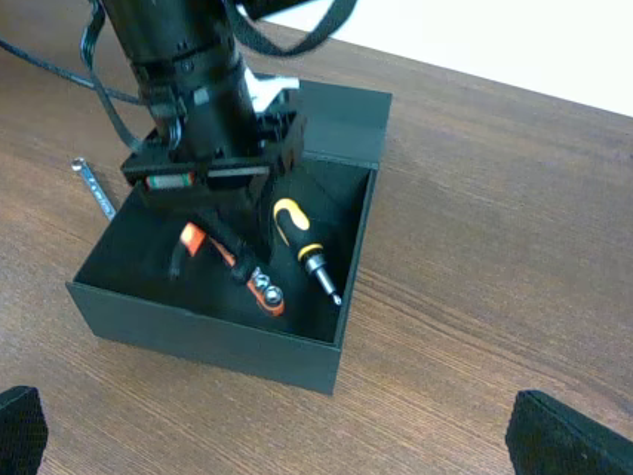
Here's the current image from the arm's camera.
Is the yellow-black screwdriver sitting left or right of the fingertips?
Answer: It's right for the yellow-black screwdriver.
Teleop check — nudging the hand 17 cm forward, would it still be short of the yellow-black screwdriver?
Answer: yes
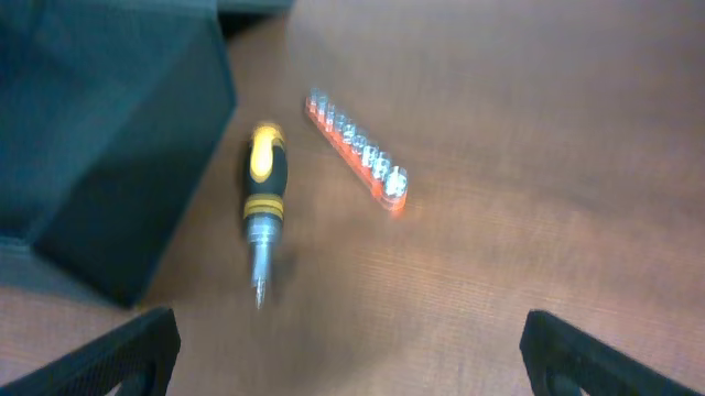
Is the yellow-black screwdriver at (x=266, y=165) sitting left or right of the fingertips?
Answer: It's left for the yellow-black screwdriver.
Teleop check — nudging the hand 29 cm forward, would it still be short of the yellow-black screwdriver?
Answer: no
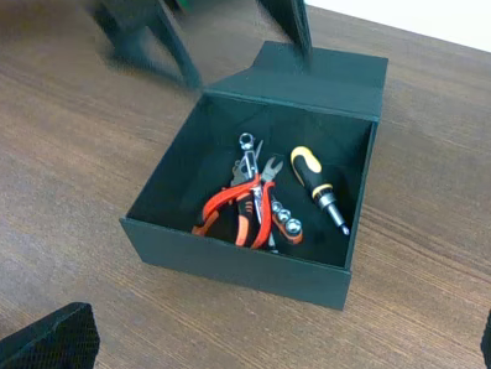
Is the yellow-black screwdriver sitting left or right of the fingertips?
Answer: It's right for the yellow-black screwdriver.
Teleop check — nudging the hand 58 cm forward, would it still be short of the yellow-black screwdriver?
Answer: no
